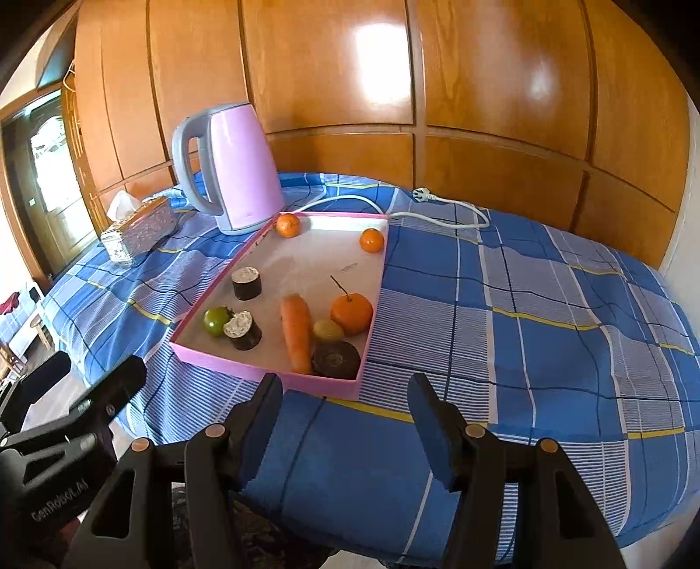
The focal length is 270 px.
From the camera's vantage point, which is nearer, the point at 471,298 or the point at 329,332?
the point at 329,332

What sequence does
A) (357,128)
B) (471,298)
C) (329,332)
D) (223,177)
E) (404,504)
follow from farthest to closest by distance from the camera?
1. (357,128)
2. (223,177)
3. (471,298)
4. (329,332)
5. (404,504)

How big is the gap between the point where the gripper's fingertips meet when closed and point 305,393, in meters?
0.097

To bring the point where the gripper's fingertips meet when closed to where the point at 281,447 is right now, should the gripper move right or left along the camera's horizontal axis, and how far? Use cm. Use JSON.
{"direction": "left", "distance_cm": 4.8}

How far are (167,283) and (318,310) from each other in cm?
27.0

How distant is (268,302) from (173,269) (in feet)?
0.781

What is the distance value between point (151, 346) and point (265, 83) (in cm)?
59.5

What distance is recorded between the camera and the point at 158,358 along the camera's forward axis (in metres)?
0.248

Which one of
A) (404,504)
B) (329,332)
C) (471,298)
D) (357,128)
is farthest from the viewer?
(357,128)

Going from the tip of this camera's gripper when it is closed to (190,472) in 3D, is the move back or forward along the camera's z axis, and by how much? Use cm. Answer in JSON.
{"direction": "back", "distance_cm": 7.6}

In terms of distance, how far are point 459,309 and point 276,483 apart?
9.90 inches

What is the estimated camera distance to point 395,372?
0.226 metres

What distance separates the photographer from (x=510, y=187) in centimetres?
44.7

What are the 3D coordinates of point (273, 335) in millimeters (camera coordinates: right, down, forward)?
(-71, 31, 264)

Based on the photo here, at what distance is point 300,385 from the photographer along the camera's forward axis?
204 millimetres

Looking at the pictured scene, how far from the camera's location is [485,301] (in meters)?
0.290

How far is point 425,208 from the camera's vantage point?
1.527 feet

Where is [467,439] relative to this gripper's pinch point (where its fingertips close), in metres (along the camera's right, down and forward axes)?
(0.037, 0.005, -0.060)

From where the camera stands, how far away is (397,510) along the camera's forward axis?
0.139 meters

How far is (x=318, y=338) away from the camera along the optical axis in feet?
0.776

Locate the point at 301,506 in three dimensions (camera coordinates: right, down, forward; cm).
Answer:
(-3.0, 14.1, 14.8)

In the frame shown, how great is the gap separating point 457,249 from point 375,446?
30.6 centimetres

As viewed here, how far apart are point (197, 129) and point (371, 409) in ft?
1.514

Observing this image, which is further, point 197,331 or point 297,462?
point 197,331

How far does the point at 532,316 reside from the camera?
26.4 cm

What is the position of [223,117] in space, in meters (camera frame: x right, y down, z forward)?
(-0.197, -0.307, 0.327)

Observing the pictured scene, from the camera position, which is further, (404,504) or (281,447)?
(281,447)
